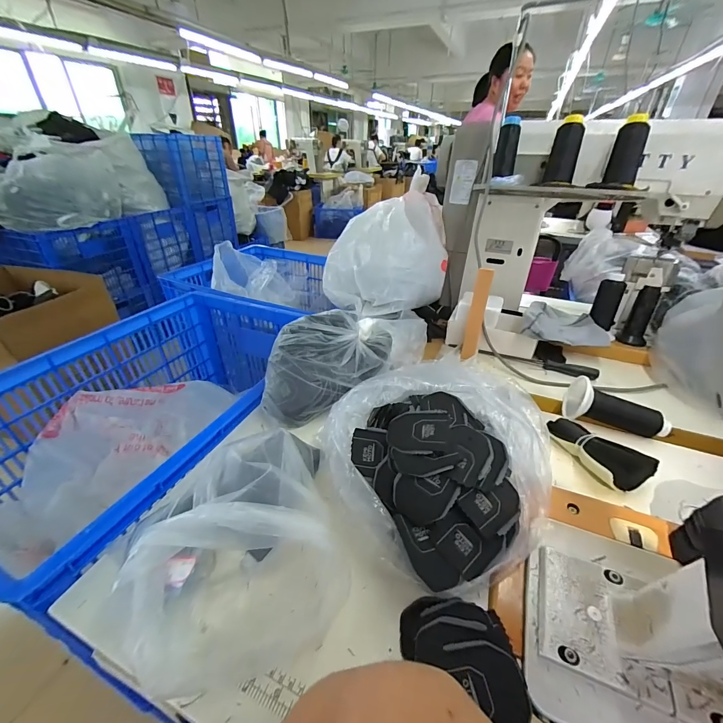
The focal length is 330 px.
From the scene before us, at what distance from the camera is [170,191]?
2.281 metres

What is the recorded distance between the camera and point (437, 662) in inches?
11.46

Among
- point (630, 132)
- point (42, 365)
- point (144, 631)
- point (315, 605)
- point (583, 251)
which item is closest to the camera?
point (144, 631)

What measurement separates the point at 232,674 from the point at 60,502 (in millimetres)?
581

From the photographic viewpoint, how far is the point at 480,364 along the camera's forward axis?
68.5 cm

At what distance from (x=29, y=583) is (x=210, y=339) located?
75.9cm

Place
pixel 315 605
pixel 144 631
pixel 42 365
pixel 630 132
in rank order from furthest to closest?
pixel 42 365 → pixel 630 132 → pixel 315 605 → pixel 144 631

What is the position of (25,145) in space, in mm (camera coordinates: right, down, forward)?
(-1482, -955, 1469)

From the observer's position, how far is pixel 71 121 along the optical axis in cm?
183.0

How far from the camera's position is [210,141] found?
2160mm

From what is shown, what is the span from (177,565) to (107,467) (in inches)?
19.21

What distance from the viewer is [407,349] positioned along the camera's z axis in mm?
666

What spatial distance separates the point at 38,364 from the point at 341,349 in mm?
619

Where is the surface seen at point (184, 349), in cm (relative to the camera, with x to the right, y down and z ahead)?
(-51.3, -3.5, 96.5)

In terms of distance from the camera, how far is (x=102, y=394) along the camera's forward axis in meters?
0.727

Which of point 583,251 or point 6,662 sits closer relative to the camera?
point 6,662

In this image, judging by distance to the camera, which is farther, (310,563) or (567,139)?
(567,139)

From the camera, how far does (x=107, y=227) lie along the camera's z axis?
178.2cm

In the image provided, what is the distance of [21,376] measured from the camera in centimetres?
64.0

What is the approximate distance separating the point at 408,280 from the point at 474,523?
506 mm

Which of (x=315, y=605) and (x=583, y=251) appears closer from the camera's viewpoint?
(x=315, y=605)

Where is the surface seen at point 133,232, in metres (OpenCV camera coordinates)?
(-1.264, -0.713, 1.846)

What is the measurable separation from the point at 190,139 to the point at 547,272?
86.50 inches
